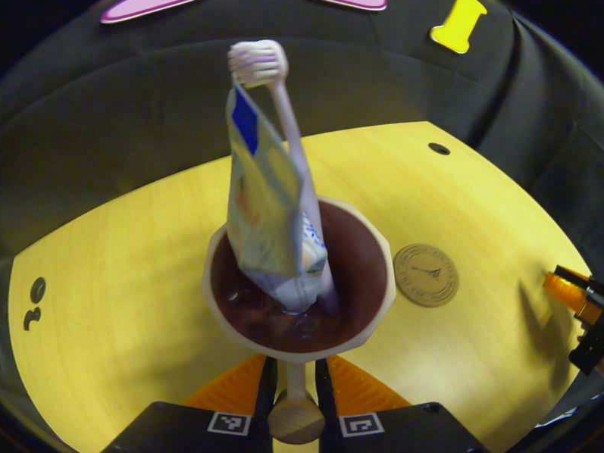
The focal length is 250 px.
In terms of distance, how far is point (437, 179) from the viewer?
37.9 centimetres

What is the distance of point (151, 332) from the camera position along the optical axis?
0.20 metres

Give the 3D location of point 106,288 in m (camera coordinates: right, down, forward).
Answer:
(-0.249, 0.084, 0.224)

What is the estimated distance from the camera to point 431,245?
0.929ft

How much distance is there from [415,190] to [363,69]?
0.24 metres

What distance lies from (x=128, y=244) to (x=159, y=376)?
0.20 metres

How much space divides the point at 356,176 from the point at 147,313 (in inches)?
14.10

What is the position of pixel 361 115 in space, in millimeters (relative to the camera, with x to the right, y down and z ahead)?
(114, -246, 416)

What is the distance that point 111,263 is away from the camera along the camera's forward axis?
0.817 feet

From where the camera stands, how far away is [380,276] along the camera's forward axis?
9.0 centimetres

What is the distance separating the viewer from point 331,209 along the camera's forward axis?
9.9 centimetres

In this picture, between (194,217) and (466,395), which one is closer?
(466,395)

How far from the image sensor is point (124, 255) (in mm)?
258

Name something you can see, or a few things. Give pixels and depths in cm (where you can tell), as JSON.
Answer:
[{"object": "toothpaste tube", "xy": [265, 202]}, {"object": "beige cup", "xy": [302, 333]}, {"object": "round brown coaster", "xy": [426, 274], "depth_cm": 25.5}, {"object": "white toothbrush", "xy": [269, 81]}]

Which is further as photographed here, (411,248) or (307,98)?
(307,98)

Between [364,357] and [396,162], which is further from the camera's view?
[396,162]

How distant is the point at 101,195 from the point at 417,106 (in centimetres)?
64.9

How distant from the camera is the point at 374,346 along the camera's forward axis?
0.663 ft
